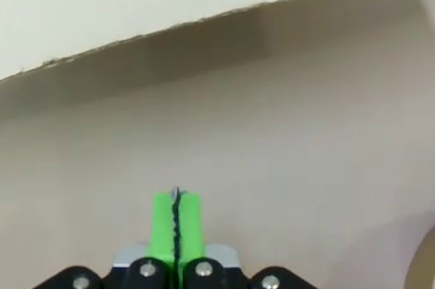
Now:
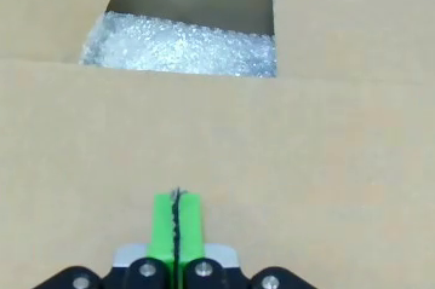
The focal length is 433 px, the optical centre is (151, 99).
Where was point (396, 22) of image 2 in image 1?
out of view
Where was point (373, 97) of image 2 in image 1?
out of view
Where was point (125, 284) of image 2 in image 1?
on the gripper
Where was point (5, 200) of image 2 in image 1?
out of view
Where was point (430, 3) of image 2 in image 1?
out of view
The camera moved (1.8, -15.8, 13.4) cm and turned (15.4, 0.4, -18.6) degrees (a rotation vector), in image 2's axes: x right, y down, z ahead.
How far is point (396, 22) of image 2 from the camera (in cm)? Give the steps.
In image 1: out of view, so can't triangulate
Estimated depth ≈ 22.6 cm
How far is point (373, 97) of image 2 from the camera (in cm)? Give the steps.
In image 1: out of view, so can't triangulate
Estimated depth ≈ 19.5 cm
